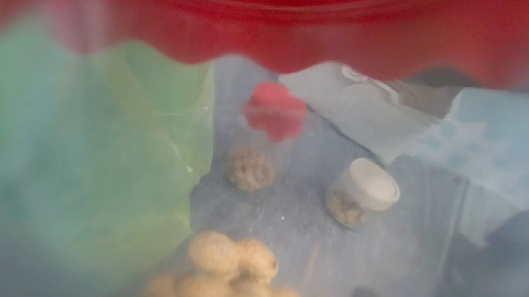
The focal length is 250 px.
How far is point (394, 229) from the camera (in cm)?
40.4
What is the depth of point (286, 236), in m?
0.326
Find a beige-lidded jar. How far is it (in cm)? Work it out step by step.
Position in the image: (364, 192)
Edge pixels: (338, 221), (384, 170)
Size in pixels = √((384 - 338)² + (221 - 170)²) = 69 px
True size ≈ 9.4 cm
Distance from the camera = focal length × true size / size in pixels = 250 × 9.4 / 69 = 34.1 cm
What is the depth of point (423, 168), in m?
0.570
